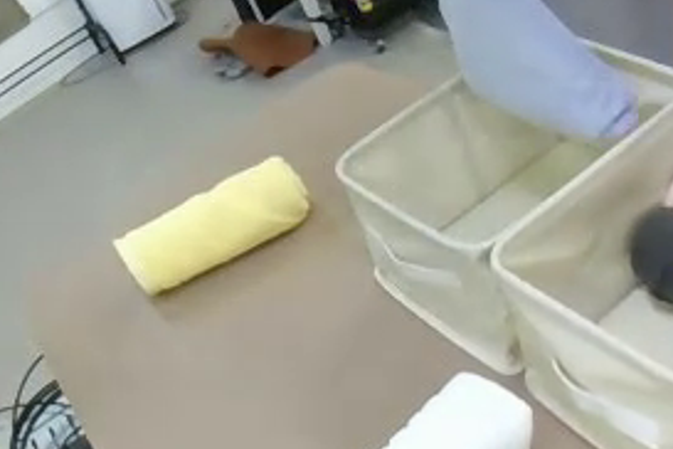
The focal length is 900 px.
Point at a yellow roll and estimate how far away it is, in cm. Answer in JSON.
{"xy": [255, 208], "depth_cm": 96.8}
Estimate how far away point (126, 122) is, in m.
3.559
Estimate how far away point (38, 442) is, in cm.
111.3
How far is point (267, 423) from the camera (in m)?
0.815
